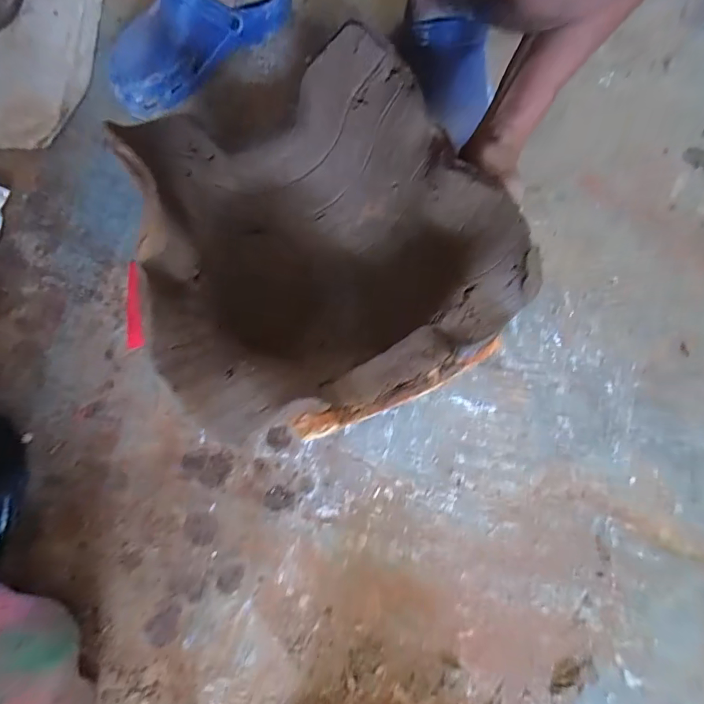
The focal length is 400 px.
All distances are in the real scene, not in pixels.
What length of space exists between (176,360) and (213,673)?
0.353 metres

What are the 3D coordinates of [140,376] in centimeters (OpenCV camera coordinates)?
(-25.5, 3.0, 48.5)

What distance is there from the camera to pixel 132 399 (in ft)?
1.589

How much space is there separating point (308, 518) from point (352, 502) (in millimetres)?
53

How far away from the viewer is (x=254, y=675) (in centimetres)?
42.7

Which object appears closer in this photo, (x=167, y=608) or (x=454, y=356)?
(x=454, y=356)

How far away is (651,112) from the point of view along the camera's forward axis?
570 mm

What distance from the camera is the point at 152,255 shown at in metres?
0.330

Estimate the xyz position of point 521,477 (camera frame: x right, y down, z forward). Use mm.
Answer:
(202, 149, 480)

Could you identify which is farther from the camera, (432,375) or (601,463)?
(601,463)

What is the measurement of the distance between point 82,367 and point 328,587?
38.7 centimetres

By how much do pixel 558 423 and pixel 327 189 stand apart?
0.399 meters

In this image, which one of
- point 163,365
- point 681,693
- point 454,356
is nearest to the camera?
point 163,365

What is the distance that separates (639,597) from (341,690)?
1.128 ft

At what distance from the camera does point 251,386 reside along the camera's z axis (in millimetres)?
321

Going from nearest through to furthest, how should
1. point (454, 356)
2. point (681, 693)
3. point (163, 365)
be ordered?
point (163, 365) < point (454, 356) < point (681, 693)

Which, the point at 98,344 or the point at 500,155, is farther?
the point at 98,344

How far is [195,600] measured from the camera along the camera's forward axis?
1.456 feet

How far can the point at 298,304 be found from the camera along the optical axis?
0.496 metres

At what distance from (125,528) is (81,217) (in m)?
0.392

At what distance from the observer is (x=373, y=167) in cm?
44.5

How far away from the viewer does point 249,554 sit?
45.3cm

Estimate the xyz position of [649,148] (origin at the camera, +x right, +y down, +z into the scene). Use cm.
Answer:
(41.2, -28.1, 55.9)
